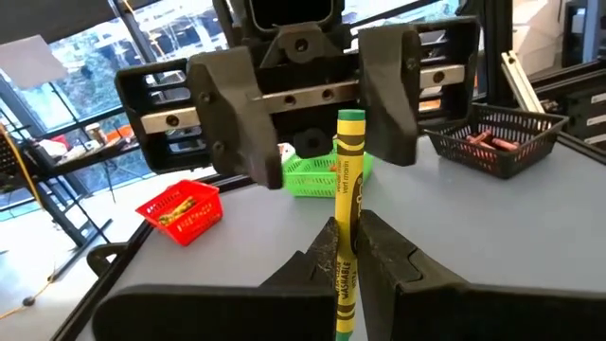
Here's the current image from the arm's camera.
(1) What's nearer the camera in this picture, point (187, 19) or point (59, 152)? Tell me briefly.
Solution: Point (59, 152), I think.
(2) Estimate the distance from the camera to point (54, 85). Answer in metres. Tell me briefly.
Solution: About 2.94 metres.
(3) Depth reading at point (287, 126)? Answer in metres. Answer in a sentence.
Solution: Point (287, 126) sits about 0.17 metres away.
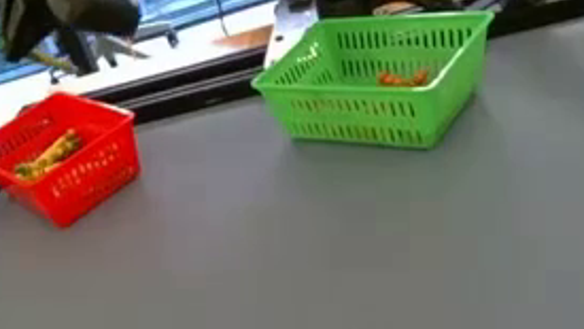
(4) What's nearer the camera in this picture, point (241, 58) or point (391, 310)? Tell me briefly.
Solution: Point (391, 310), I think.
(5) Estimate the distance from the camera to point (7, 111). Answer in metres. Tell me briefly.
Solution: About 3.22 metres.
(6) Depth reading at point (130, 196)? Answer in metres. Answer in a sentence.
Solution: Point (130, 196) sits about 0.57 metres away.
